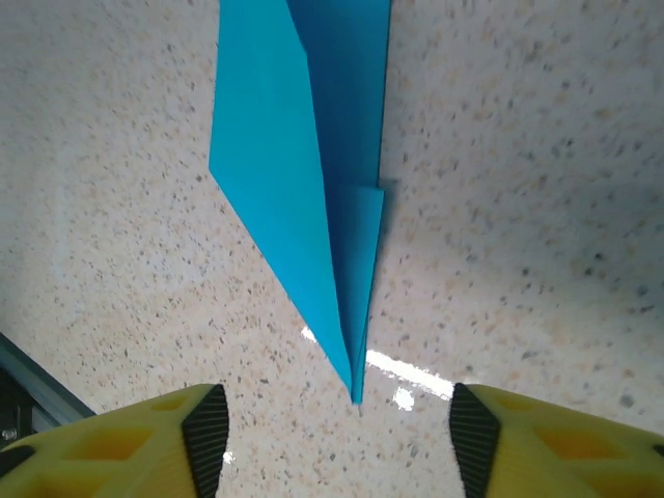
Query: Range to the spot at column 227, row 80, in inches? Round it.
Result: The spot at column 227, row 80 sits about 8 in away.
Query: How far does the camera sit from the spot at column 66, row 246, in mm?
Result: It's roughly 303 mm from the lens.
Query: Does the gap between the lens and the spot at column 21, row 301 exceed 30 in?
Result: No
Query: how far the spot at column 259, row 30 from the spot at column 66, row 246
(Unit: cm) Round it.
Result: Somewhere around 23 cm.
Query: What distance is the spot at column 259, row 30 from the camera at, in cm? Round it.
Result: The spot at column 259, row 30 sits about 18 cm away.
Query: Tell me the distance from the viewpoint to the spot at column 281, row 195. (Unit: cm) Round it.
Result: The camera is 18 cm from the spot at column 281, row 195.
